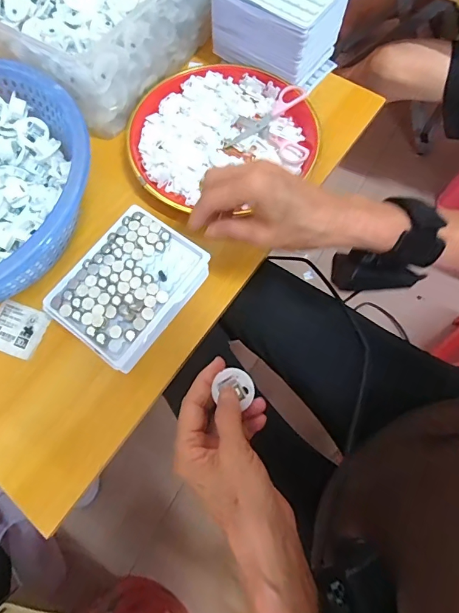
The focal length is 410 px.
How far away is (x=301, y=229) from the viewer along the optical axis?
1.000ft

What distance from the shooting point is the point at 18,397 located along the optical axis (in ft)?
1.229

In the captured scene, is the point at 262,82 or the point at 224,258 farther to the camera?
the point at 262,82

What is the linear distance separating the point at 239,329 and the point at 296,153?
0.696 ft

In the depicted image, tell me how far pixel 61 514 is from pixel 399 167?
1.111 meters

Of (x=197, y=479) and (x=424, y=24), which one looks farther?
(x=424, y=24)

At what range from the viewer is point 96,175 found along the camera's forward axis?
1.527 ft

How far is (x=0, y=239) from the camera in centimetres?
37.9

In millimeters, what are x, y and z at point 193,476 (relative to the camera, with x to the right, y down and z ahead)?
(-26, 112, 293)

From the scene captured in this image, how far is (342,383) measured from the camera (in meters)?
0.471

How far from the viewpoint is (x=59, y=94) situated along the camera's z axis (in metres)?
0.364

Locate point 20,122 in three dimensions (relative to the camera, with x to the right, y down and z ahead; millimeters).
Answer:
(-229, -201, 401)

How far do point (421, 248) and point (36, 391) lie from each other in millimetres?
355

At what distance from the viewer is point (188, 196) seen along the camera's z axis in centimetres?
44.5

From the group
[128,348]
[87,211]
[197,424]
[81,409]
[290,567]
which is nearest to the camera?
[290,567]

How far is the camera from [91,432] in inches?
15.21

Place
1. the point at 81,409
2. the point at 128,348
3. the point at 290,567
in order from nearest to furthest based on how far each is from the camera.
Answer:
the point at 290,567
the point at 128,348
the point at 81,409

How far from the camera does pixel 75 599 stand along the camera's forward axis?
722mm

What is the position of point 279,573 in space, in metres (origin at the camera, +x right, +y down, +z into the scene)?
(0.027, 0.153, 0.268)

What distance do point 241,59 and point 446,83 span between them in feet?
1.368

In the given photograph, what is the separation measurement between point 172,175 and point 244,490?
12.79 inches

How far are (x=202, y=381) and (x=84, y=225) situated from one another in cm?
24.0

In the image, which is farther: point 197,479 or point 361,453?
point 361,453
